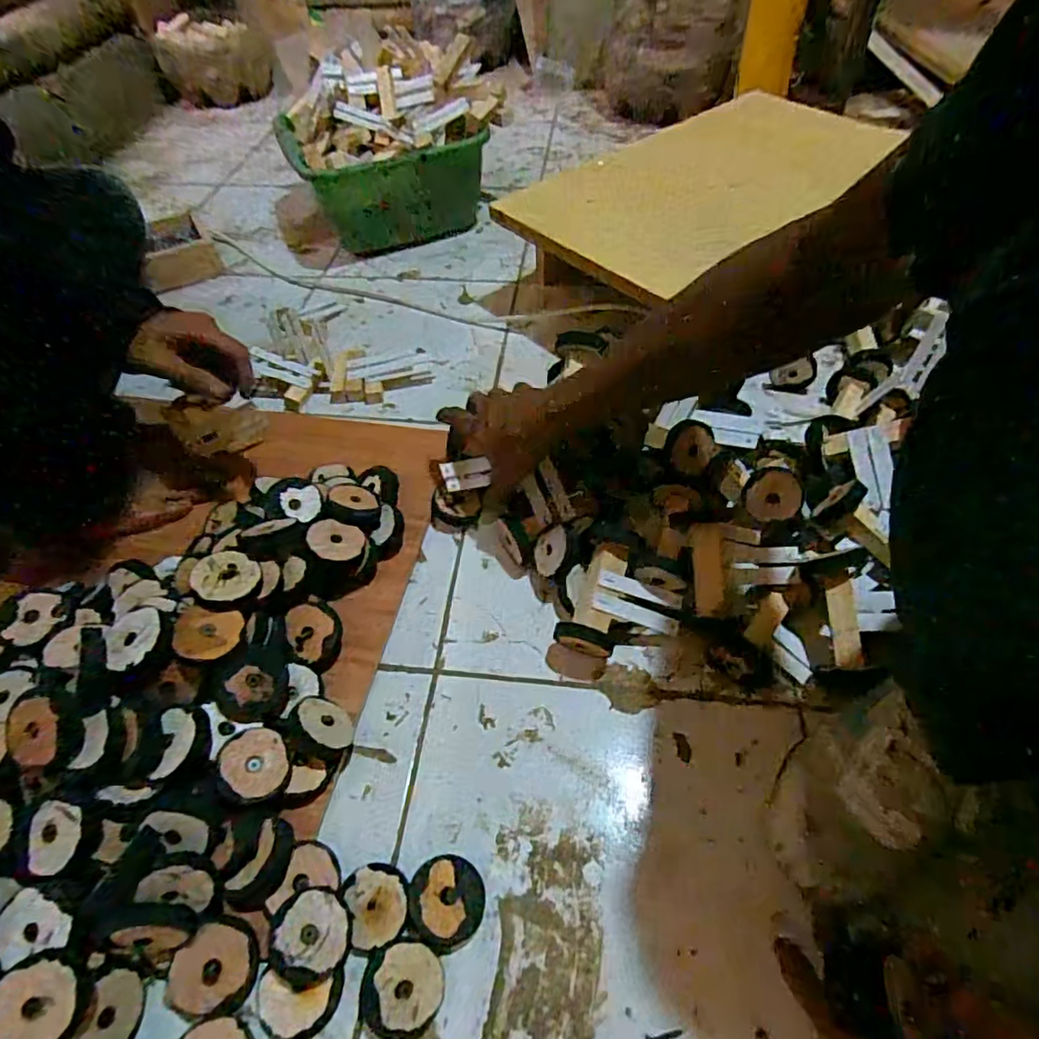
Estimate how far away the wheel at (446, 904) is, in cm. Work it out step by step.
Edge pixels: (448, 853), (447, 953)
Physical size: about 6.7 cm
Size in the image = sqrt((448 - 447)^2 + (953 - 853)^2) = 100 px
Focal length: about 600 px
Depth = focal length * physical size / size in the image = 600 * 6.7 / 100 = 40.2 cm
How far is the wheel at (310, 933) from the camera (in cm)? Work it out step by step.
Edge pixels: (310, 888), (309, 987)
Physical size: about 6.5 cm
Size in the image = sqrt((310 - 309)^2 + (987 - 888)^2) = 99 px
Depth = focal length * physical size / size in the image = 600 * 6.5 / 99 = 39.4 cm
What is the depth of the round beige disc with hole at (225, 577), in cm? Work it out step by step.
Edge pixels: (189, 577), (261, 577)
Physical size: about 5.6 cm
Size in the image = 261 - 189 = 72 px
Depth = focal length * physical size / size in the image = 600 * 5.6 / 72 = 46.7 cm
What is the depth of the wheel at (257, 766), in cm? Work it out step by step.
Edge pixels: (252, 727), (252, 804)
Physical size: about 5.5 cm
Size in the image = 804 - 727 = 77 px
Depth = focal length * physical size / size in the image = 600 * 5.5 / 77 = 42.9 cm
